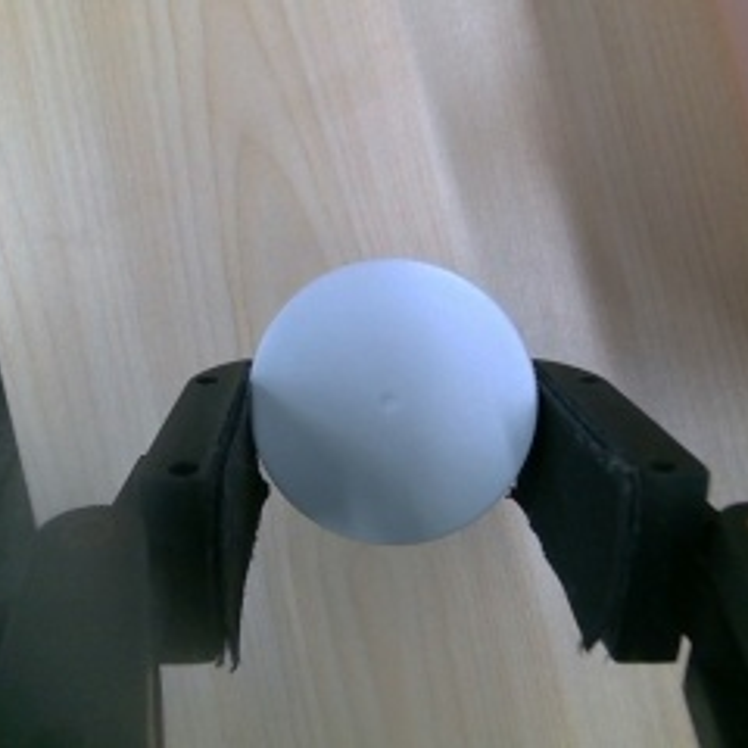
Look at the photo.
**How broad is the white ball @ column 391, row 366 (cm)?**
3.8 centimeters.

